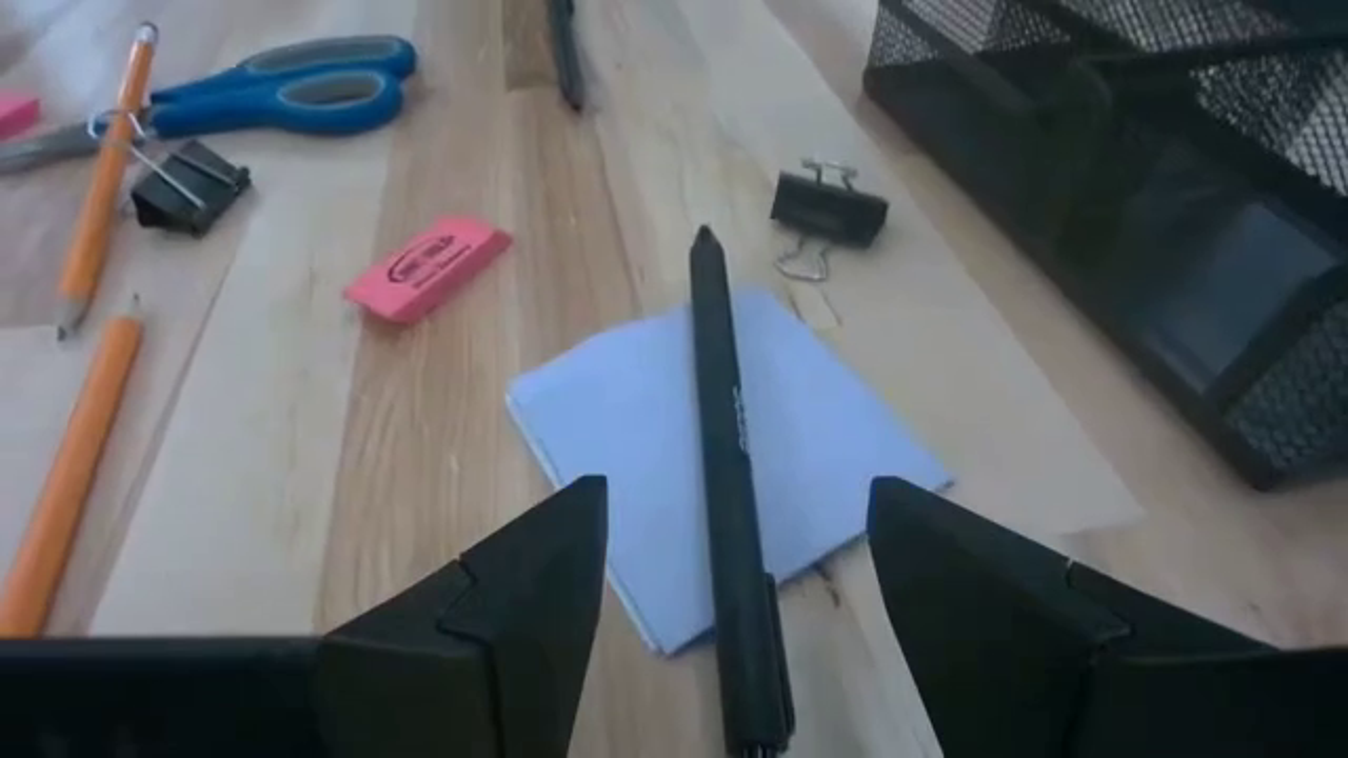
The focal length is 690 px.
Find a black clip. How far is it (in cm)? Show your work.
Location: (190, 188)
Opposite edges: (151, 226), (218, 156)
Size in the image = sqrt((218 - 151)**2 + (226 - 156)**2) = 97 px
Real size ~ 3.3 cm
Distance from the camera = focal length * real size / size in the image = 690 * 3.3 / 97 = 23.5 cm
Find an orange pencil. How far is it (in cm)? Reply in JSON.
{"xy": [87, 251], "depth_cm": 20.8}
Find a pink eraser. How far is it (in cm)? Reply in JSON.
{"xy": [409, 283], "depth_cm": 19.3}
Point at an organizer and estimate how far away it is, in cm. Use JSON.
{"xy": [1092, 161], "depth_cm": 17.8}
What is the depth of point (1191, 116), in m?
0.223
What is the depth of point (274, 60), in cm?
28.2
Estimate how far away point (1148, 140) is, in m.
0.202
